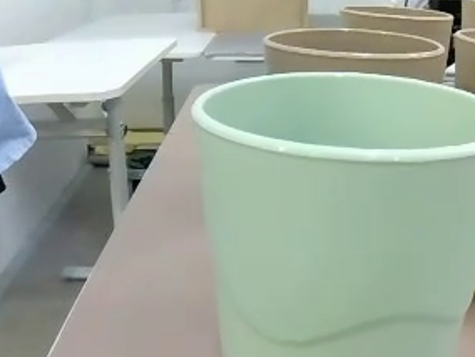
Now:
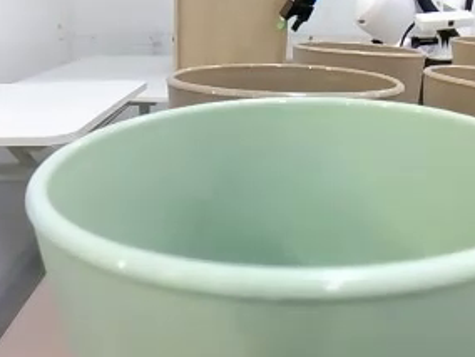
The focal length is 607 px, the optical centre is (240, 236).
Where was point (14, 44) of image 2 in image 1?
[38, 4]
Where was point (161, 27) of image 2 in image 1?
out of view
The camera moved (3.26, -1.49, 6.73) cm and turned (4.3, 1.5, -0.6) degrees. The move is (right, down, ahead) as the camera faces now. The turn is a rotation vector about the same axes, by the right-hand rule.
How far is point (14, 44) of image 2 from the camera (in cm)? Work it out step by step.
Same point in image 1: (38, 4)
Lens distortion: too large to triangulate
Depth: about 235.3 cm
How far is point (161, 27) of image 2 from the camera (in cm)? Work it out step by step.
Same point in image 1: out of view, so can't triangulate
Depth: about 314.6 cm
